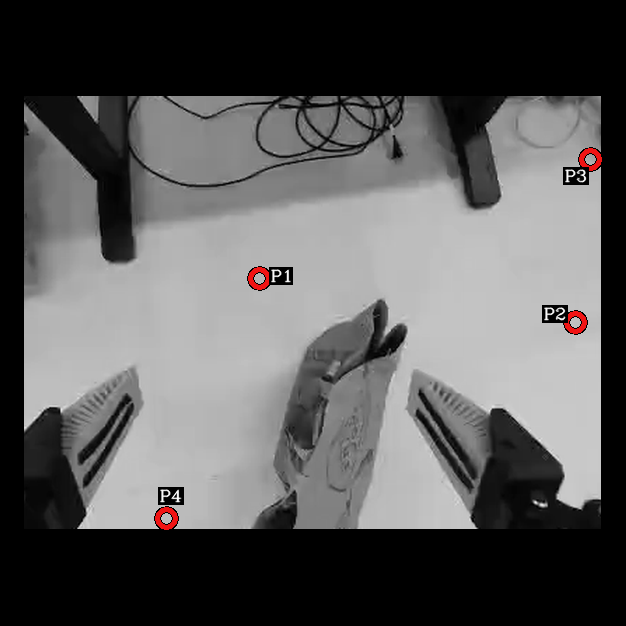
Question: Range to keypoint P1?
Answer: Close to 0.787 meters.

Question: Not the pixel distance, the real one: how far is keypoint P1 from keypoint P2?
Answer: approx 0.731 meters

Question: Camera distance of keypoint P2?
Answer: Estimated at 0.827 meters.

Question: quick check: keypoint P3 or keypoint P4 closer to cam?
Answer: keypoint P4

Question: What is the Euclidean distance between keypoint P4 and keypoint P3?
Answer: Just about 1.332 meters.

